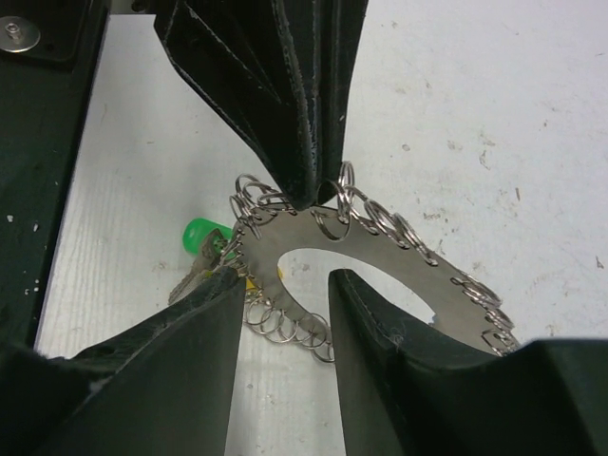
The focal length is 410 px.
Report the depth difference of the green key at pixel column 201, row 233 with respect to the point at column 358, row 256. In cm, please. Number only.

10.5

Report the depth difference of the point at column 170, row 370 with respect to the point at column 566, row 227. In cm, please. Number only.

-30.1

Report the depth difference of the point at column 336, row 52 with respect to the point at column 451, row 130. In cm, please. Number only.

-23.6

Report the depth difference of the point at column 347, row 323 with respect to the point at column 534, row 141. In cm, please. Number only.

-29.2

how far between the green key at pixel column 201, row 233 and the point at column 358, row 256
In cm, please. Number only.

13.6

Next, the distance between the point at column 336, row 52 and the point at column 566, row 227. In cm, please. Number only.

32.6

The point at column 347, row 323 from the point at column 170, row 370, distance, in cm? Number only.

4.9

